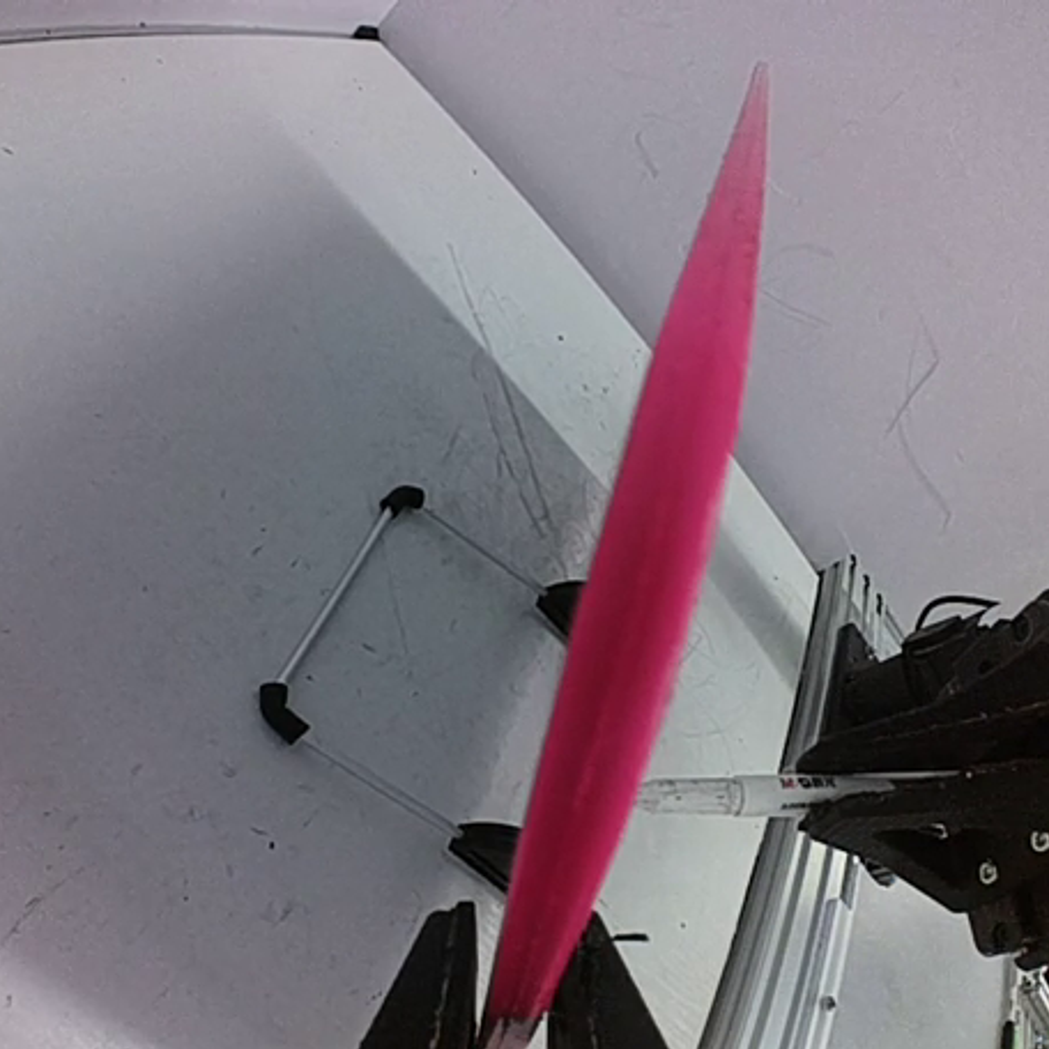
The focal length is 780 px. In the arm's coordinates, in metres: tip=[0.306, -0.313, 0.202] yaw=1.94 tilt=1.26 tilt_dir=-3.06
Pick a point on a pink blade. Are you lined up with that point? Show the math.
Pink blade: at (629, 631)
Spot straight below the gripper: (131, 987)
Gap right in the picture ~ -0.042 m, after correcting for the viewing angle (in raw pixels, the point is right of the landing spot)
Gap up in the picture ~ 0.001 m
Picture right, in the arm's axes = (cos(yaw), sin(yaw)) = (cos(1.94), sin(1.94)) = (-0.361, 0.933)
Picture up, in the arm's axes = (-sin(yaw), cos(yaw)) = (-0.933, -0.361)
Move = gap right * picture right + gap up * picture up = -0.042 * (-0.361, 0.933) + 0.001 * (-0.933, -0.361) = (0.014, -0.040) m
New position = tip + move = (0.306, -0.313) + (0.014, -0.040) = (0.320, -0.353) m
Length of the move = sqrt(0.014**2 + (-0.040)**2) = 0.042 m
Lined up (within 0.02 m)? 0.042 >= 0.02, so no
